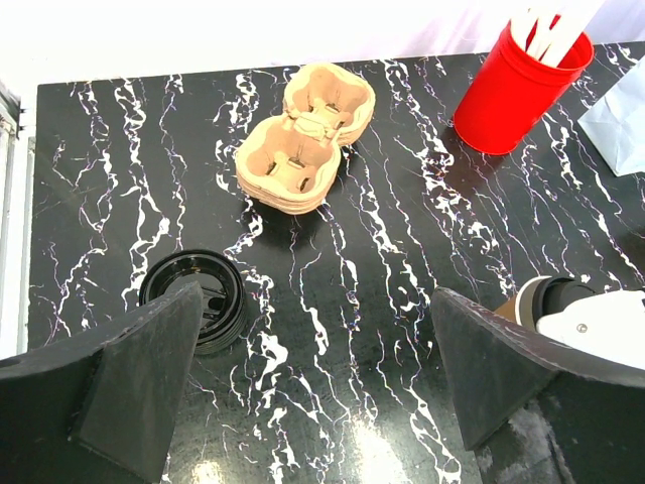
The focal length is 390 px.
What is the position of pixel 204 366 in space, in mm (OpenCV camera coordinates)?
(-122, 123, 399)

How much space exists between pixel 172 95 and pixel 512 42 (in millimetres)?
439

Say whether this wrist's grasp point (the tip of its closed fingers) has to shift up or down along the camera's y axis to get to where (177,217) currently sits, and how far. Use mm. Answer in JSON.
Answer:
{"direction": "up", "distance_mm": 53}

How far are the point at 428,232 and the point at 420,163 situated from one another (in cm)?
10.8

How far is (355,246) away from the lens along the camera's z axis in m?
0.480

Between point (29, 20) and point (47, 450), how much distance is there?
0.567 m

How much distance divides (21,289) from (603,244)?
711 millimetres

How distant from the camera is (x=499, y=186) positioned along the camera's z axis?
550mm

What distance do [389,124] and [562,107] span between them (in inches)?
12.11

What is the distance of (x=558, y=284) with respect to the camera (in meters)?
0.364

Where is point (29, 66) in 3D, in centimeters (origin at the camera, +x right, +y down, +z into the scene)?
(-37.6, -22.9, 49.7)

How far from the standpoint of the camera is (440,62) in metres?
0.645

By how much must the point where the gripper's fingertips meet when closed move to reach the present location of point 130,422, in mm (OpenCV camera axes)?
(-44, 23, -57)

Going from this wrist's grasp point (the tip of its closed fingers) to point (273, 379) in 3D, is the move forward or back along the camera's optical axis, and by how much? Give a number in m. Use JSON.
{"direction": "forward", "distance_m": 0.254}

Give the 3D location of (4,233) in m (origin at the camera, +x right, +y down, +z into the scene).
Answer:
(-0.361, -0.014, 0.439)

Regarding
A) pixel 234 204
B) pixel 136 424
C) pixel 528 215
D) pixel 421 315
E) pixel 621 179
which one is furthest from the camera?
pixel 621 179

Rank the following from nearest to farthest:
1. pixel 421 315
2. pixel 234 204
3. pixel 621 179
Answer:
pixel 421 315 → pixel 234 204 → pixel 621 179

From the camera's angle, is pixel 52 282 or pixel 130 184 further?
pixel 130 184

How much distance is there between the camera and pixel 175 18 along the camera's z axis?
49.0 cm

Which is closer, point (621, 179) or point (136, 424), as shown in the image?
point (136, 424)

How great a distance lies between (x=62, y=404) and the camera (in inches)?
2.70

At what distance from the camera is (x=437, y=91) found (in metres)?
0.614

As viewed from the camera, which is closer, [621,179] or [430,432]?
[430,432]

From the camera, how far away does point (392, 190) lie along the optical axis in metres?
0.522

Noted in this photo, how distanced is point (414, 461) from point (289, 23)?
557 mm

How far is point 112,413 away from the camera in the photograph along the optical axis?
8.5cm

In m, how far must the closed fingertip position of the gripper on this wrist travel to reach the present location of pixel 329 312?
0.297
